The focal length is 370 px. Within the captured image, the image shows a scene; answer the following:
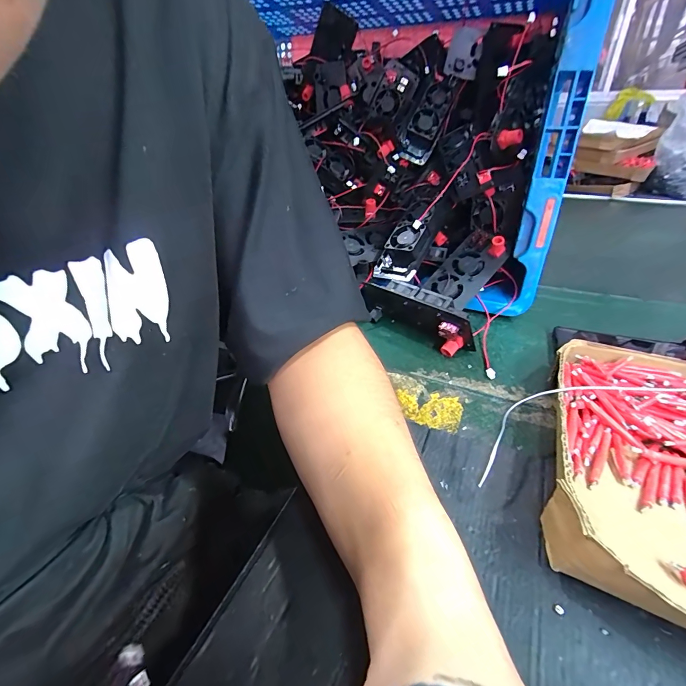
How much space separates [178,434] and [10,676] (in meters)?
0.157

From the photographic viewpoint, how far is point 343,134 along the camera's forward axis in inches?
20.81

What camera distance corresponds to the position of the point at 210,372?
0.269m

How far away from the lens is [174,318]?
214 mm

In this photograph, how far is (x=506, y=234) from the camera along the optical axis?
1.503 feet

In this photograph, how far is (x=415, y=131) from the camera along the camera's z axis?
53.1cm

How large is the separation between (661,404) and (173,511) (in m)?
0.407

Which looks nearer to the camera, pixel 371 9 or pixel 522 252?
pixel 522 252

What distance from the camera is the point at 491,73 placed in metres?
0.514

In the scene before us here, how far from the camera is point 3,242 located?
0.167 metres

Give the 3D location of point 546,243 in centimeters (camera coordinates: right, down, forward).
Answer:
(22.3, -10.9, 40.6)

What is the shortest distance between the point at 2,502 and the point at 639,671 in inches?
12.92

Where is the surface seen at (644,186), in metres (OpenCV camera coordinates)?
(0.938, -0.485, 1.151)

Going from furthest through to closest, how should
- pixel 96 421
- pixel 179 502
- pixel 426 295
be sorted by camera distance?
pixel 426 295 → pixel 179 502 → pixel 96 421

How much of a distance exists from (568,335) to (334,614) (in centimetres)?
35.1

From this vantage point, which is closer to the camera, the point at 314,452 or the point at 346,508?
the point at 346,508

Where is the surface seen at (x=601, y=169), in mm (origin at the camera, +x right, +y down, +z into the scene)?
(781, -523, 1119)

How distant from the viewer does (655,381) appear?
30.3 cm

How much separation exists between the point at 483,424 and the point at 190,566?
27.4cm

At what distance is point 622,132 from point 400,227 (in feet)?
3.829

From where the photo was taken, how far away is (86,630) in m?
0.248

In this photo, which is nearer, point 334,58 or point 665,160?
point 334,58

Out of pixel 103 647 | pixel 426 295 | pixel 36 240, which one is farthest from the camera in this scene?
pixel 426 295
